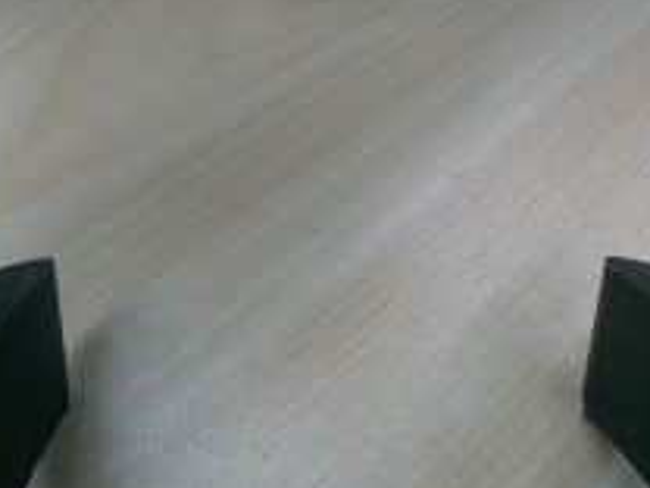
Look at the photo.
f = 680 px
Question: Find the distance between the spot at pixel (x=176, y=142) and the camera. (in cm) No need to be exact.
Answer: about 13 centimeters

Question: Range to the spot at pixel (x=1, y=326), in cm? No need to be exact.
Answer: about 7 centimeters

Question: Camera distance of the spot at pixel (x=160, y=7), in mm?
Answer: about 143 millimeters

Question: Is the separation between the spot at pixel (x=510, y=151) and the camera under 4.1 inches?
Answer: nope

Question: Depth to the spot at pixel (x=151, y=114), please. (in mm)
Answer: about 128 millimeters

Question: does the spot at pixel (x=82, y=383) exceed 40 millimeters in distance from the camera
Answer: yep

